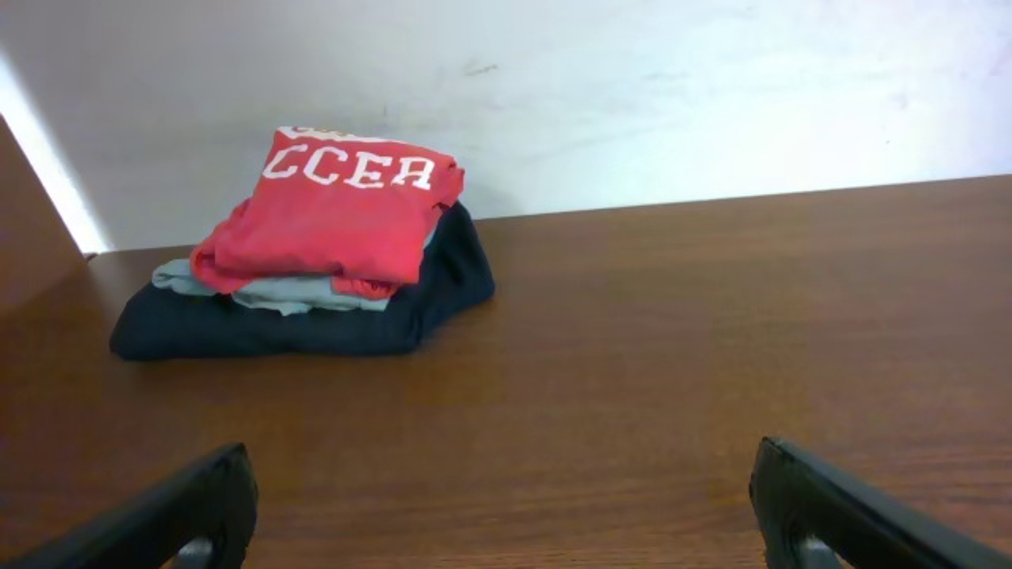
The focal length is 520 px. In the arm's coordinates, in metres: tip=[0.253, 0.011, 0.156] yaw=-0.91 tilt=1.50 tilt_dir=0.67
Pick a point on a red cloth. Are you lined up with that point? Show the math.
Red cloth: at (353, 195)
Spot straight below the gripper: below the image
Error right in the image ≈ -0.130 m
Error up in the image ≈ 0.329 m
Image right, in the arm's axes = (cos(yaw), sin(yaw)) = (cos(-0.91), sin(-0.91)) = (0.614, -0.790)
Image up, in the arm's axes = (-sin(yaw), cos(yaw)) = (0.790, 0.614)
Move = error right × image right + error up × image up = -0.130 × (0.614, -0.790) + 0.329 × (0.790, 0.614) = (0.180, 0.305) m
Goal = tip + move = (0.253, 0.011) + (0.180, 0.305) = (0.433, 0.316) m
Length of the move = √(0.180² + 0.305²) = 0.354 m
Lined up (within 0.02 m)? 0.354 ≥ 0.02, so no
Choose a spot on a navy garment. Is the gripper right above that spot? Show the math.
Navy garment: at (174, 324)
Spot straight below the gripper: below the image
Error right in the image ≈ -0.284 m
Error up in the image ≈ 0.277 m
Image right, in the arm's axes = (cos(yaw), sin(yaw)) = (cos(-0.91), sin(-0.91)) = (0.614, -0.790)
Image up, in the arm's axes = (-sin(yaw), cos(yaw)) = (0.790, 0.614)
Move = error right × image right + error up × image up = -0.284 × (0.614, -0.790) + 0.277 × (0.790, 0.614) = (0.044, 0.394) m
Goal = tip + move = (0.253, 0.011) + (0.044, 0.394) = (0.297, 0.405) m
Length of the move = √(0.044² + 0.394²) = 0.396 m
Lined up (within 0.02 m)? 0.396 ≥ 0.02, so no
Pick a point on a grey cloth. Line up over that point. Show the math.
Grey cloth: at (290, 294)
Spot straight below the gripper: below the image
Error right in the image ≈ -0.180 m
Error up in the image ≈ 0.274 m
Image right, in the arm's axes = (cos(yaw), sin(yaw)) = (cos(-0.91), sin(-0.91)) = (0.614, -0.790)
Image up, in the arm's axes = (-sin(yaw), cos(yaw)) = (0.790, 0.614)
Move = error right × image right + error up × image up = -0.180 × (0.614, -0.790) + 0.274 × (0.790, 0.614) = (0.106, 0.310) m
Goal = tip + move = (0.253, 0.011) + (0.106, 0.310) = (0.359, 0.321) m
Length of the move = √(0.106² + 0.310²) = 0.328 m
Lined up before the move (within 0.02 m)? 0.328 ≥ 0.02, so no
